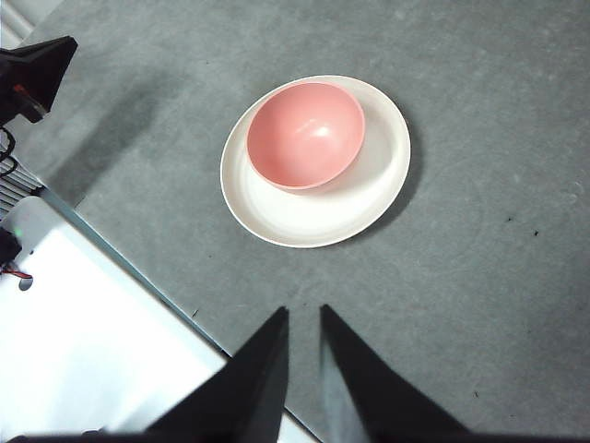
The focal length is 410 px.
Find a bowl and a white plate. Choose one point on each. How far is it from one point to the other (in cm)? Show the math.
Bowl: pixel (306, 133), depth ≈ 45.7 cm
White plate: pixel (323, 216), depth ≈ 42.3 cm
Offset across the image ≈ 9.3 cm
Depth offset = 45.7 - 42.3 = 3.4 cm
Total distance = √(offset across the image² + depth offset²) = √(9.3² + 3.4²) = 9.9 cm
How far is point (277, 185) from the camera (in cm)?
40.2
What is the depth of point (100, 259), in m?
0.479
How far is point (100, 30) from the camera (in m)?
0.637
